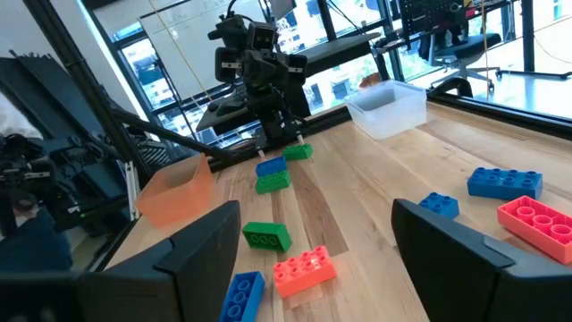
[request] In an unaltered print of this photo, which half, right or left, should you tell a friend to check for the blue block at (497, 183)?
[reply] right
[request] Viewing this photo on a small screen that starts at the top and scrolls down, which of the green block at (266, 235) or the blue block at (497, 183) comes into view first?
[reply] the blue block
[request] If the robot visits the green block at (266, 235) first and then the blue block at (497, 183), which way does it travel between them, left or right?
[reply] right
